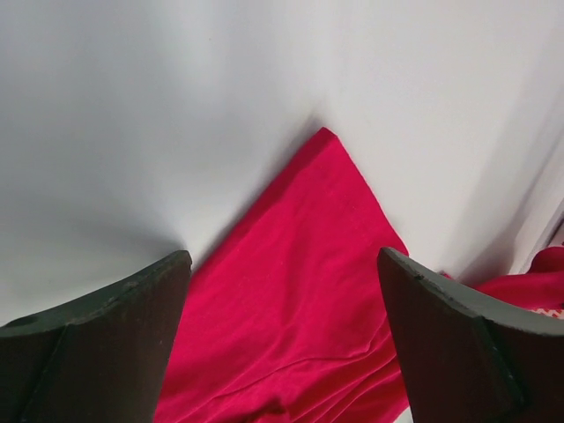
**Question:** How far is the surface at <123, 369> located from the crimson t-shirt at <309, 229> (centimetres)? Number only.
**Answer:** 11.3

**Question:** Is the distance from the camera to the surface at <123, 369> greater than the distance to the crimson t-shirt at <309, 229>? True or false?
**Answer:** False

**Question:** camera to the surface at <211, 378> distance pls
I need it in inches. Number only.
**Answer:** 7.6

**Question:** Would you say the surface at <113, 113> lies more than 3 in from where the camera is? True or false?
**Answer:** True

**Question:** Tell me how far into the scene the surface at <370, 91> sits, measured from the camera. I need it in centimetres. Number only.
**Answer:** 17.1

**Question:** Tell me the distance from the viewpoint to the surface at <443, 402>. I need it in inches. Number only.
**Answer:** 3.5

